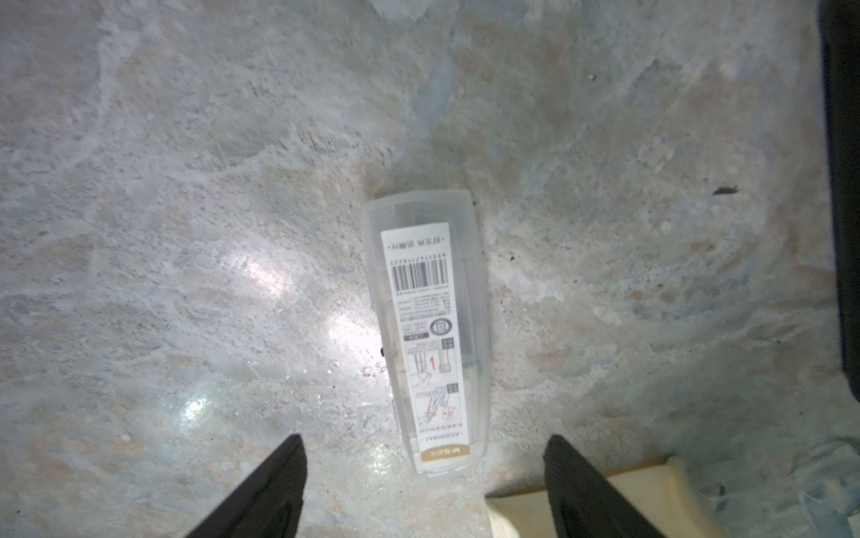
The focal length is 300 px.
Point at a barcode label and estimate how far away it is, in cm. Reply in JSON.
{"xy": [419, 275], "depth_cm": 11.6}
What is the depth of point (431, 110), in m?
0.112
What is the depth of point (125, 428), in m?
0.157
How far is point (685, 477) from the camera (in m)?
0.187
